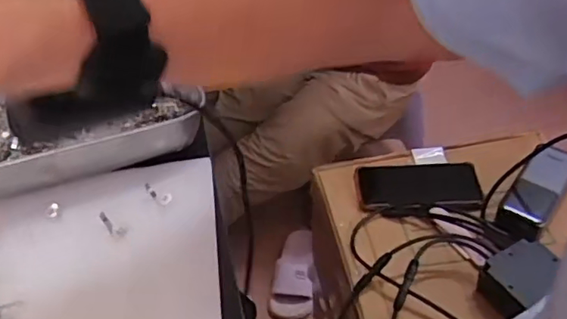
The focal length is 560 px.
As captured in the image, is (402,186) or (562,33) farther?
(402,186)

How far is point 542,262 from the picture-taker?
0.626 meters

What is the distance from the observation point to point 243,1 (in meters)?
0.265

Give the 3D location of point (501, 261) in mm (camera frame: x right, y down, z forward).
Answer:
(240, 112, 636)

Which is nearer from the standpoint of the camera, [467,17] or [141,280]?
[467,17]

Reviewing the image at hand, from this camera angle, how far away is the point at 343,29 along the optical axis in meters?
0.304

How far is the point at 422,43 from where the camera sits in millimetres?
324

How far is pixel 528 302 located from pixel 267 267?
2.851ft

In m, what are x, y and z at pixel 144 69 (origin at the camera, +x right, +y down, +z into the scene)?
(-0.059, -0.038, 0.235)

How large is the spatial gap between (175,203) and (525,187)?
1.561 ft

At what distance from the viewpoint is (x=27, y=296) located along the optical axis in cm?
35.2

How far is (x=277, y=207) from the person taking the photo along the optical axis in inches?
59.01

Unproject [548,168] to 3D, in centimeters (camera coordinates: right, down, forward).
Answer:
(32.1, 1.0, 70.0)

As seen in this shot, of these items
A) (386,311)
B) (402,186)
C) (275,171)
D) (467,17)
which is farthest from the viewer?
(275,171)

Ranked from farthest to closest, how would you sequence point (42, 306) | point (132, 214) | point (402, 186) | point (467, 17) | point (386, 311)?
point (402, 186)
point (386, 311)
point (132, 214)
point (42, 306)
point (467, 17)

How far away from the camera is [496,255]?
641 mm

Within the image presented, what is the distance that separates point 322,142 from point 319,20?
2.601 feet

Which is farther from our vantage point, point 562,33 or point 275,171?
point 275,171

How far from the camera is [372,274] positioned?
0.654 meters

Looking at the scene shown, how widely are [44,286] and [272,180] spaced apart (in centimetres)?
79.1

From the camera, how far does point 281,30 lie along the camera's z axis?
0.285 metres

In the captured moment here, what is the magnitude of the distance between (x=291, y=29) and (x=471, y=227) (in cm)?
49.7

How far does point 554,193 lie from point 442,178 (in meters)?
0.138
